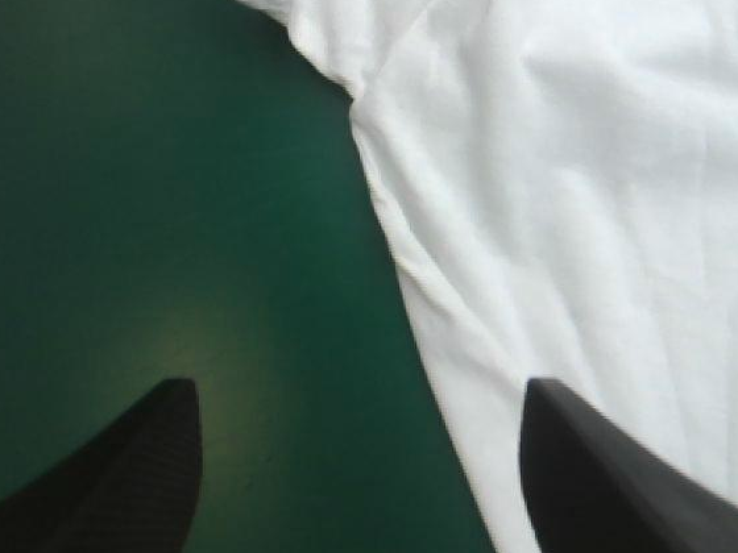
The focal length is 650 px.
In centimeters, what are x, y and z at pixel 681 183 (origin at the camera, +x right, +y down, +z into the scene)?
(11.3, -3.4, 23.9)

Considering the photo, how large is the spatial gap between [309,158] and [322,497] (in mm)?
135

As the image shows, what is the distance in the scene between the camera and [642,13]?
0.774 ft

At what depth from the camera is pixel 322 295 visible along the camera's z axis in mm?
259

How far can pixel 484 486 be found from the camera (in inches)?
9.92

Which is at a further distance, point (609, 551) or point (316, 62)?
point (316, 62)

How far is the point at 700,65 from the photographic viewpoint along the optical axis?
235 millimetres

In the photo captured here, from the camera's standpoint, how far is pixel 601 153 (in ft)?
0.79

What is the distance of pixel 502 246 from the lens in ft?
0.81

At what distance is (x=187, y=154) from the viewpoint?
0.26 meters

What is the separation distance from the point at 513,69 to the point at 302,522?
196 mm

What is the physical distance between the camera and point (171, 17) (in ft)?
0.85

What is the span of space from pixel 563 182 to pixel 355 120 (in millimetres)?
82

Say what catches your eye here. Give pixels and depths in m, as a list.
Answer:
- sleeve [291,9]: 0.252 m

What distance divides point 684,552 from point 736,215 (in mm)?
203

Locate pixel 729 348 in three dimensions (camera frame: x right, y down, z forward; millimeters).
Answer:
(130, 26, 241)

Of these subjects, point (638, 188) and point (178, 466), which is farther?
point (638, 188)
